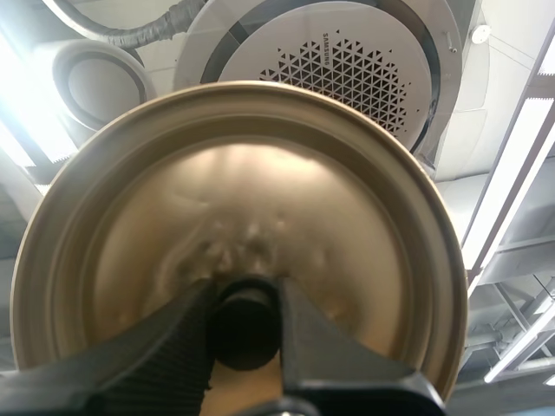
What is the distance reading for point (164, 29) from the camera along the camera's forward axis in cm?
101.9

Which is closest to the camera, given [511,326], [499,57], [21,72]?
[21,72]

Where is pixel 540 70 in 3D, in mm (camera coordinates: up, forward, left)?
(357, 873, -671)

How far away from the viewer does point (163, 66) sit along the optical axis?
107.6 centimetres

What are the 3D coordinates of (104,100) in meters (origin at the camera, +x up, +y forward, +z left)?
(0.335, 1.052, 0.564)

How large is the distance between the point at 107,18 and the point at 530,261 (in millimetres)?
1921

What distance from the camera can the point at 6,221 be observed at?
5.269ft

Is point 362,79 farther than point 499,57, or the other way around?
point 499,57

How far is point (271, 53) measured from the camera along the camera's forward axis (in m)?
0.894

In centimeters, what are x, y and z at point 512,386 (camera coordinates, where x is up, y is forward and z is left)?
(-149.5, 277.0, -189.4)

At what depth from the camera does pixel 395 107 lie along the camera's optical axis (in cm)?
98.4

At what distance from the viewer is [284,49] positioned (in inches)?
35.02

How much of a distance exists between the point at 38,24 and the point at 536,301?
3050 millimetres

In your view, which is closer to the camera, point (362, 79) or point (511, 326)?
point (362, 79)

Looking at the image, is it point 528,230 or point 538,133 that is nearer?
point 538,133

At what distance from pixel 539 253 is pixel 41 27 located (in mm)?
2065

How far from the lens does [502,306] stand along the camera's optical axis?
2.331m

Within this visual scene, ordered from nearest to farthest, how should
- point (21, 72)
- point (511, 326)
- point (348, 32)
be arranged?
point (348, 32) → point (21, 72) → point (511, 326)

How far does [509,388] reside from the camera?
277.2cm

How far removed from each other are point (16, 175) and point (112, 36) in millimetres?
715

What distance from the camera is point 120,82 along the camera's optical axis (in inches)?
40.27

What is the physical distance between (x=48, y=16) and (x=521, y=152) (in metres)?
1.446

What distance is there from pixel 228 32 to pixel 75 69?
0.491m
